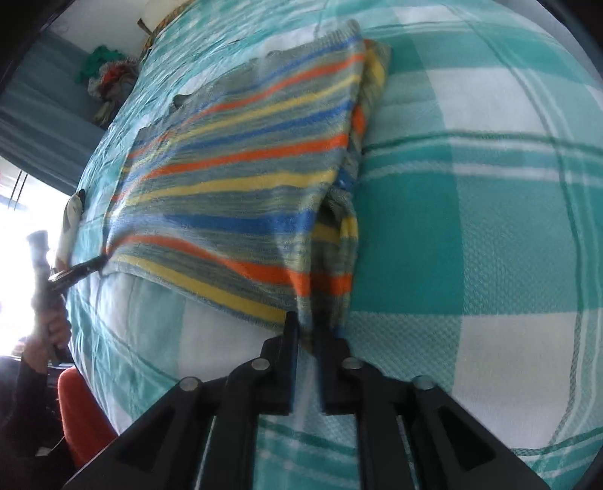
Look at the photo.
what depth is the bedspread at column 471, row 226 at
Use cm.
Maybe 8.3 centimeters.
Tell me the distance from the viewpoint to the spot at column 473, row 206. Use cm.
It's 8.4 centimeters away.
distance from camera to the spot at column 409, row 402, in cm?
6.2 centimeters or so.
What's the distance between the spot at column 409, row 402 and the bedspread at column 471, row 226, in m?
The distance is about 0.077 meters.
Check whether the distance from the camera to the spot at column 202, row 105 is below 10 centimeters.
Nope.
